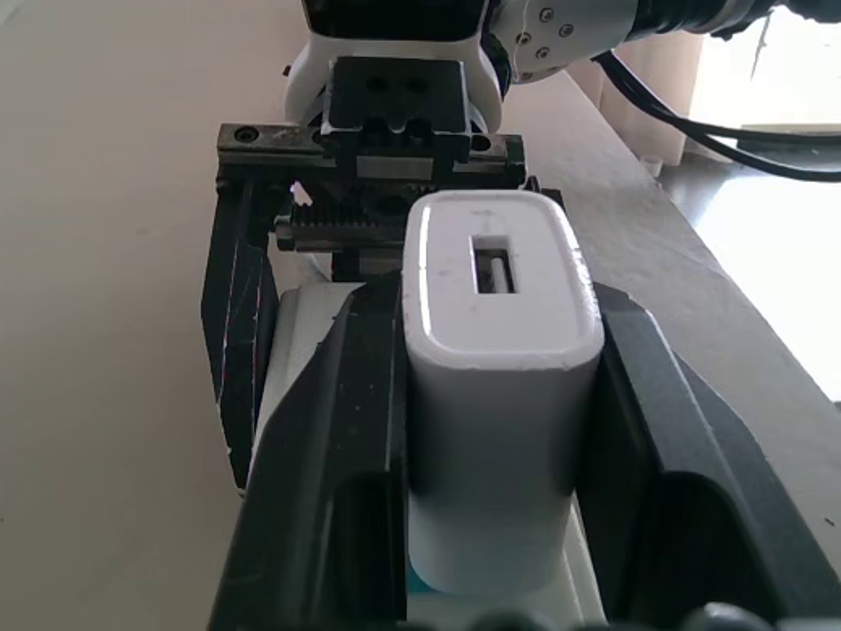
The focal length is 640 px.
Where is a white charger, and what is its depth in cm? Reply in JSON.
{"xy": [501, 325], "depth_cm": 7.1}
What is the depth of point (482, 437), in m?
0.073
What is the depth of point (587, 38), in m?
0.255
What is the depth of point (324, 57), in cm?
17.2
